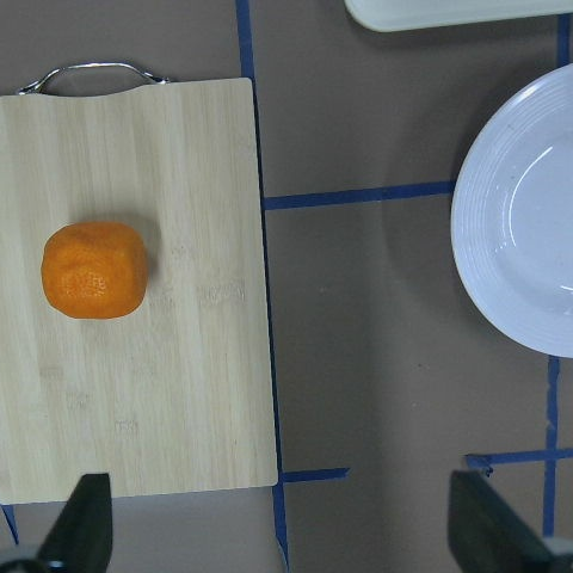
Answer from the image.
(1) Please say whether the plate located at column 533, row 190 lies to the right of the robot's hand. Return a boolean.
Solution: true
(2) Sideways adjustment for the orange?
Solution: 0.106 meters left
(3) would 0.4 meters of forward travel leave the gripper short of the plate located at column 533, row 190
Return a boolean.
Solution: false
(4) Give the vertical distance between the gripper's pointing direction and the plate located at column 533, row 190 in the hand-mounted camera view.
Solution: 0.105 meters up
